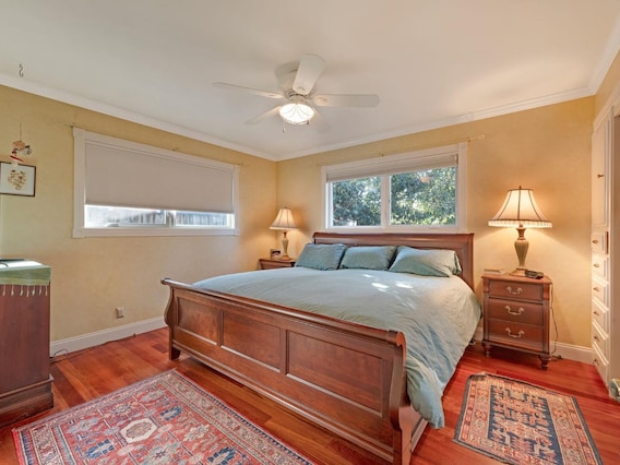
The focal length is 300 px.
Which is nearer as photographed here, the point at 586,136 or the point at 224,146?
the point at 586,136

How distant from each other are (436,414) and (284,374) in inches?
36.3

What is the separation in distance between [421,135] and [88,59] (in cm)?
332

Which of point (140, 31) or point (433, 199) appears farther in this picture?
point (433, 199)

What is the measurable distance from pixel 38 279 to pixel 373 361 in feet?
7.30

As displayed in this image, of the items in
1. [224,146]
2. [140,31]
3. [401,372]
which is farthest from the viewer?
[224,146]

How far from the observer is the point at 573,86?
2633 mm

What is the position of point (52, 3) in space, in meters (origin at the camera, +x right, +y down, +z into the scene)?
(-1.49, -1.32, 1.72)

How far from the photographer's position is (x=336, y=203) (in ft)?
14.6

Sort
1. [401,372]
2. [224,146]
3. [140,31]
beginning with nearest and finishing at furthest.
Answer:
[401,372] < [140,31] < [224,146]

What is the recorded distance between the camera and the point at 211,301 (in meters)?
2.40

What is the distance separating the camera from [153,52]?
85.6 inches

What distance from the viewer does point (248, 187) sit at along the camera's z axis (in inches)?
180

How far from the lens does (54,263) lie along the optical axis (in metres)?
2.77

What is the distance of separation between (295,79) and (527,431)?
8.85 feet

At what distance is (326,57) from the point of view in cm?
219

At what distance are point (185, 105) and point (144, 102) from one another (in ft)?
1.26

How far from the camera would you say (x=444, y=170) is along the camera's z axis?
350 cm

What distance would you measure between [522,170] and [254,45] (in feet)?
9.07

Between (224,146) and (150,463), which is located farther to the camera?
(224,146)

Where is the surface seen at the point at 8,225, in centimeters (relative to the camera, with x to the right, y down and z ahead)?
(-258, -6, 253)

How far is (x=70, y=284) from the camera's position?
286cm

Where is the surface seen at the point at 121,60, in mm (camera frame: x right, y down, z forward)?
(-1440, -1315, 2269)
